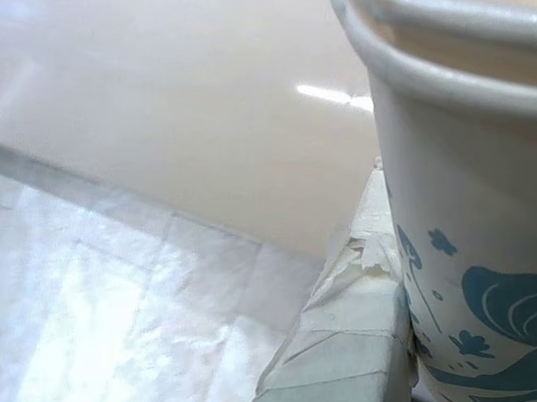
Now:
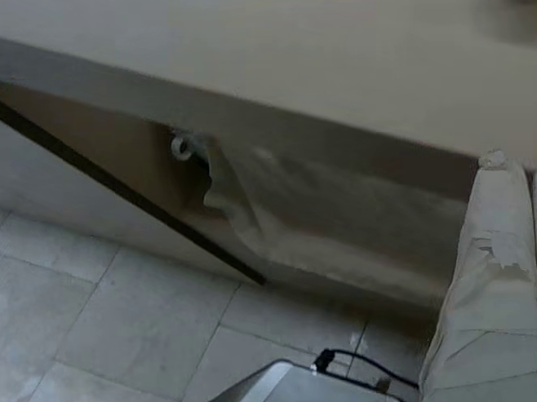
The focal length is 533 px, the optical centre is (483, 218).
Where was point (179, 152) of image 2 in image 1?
hidden
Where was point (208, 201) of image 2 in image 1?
hidden
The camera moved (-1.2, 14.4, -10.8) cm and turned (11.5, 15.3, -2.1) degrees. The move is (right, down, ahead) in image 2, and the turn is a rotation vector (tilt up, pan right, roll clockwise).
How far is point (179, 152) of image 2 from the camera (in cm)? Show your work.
Same point in image 1: hidden, so can't triangulate
Estimated depth ~ 76.0 cm
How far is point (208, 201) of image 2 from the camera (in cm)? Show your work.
Same point in image 1: hidden, so can't triangulate
Estimated depth ~ 83.3 cm
